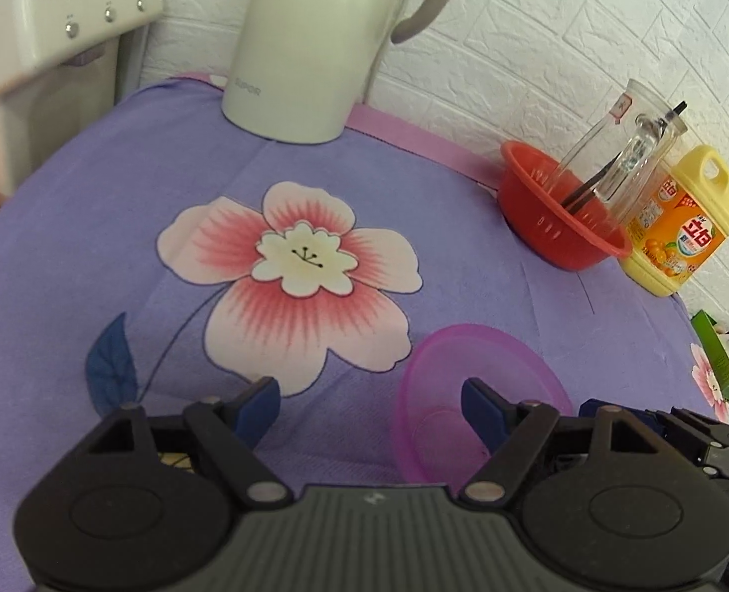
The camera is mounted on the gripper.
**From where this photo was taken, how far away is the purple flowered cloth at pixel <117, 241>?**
17.5 centimeters

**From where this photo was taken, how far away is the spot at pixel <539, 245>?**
33.7 centimeters

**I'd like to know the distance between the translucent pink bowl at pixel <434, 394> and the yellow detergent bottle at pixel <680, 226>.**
45.2 centimeters

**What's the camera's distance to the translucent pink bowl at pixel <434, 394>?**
18.1 centimeters

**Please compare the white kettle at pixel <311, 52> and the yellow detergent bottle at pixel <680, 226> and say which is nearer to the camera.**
the white kettle

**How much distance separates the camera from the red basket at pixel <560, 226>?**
30.5 centimeters

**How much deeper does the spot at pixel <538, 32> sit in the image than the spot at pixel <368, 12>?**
8.0 centimeters

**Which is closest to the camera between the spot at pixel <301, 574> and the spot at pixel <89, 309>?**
the spot at pixel <301, 574>

